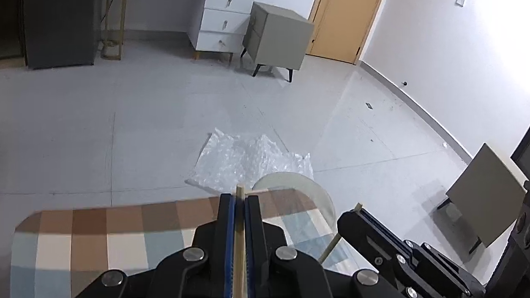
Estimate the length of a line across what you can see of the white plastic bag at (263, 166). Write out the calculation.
Real span ≈ 49.5 cm
Edges: (198, 158), (312, 172)
Span in pixels = √((312 - 198)² + (172 - 158)²) = 115 px
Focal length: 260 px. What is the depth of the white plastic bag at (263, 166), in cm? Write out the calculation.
Depth = focal length × real span / span in pixels = 260 × 49.5 / 115 = 111.9 cm
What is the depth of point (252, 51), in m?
1.725
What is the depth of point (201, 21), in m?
1.585
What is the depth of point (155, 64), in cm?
162.3
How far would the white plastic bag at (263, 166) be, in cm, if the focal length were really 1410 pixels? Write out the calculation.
Depth = focal length × real span / span in pixels = 1410 × 49.5 / 115 = 606.9 cm
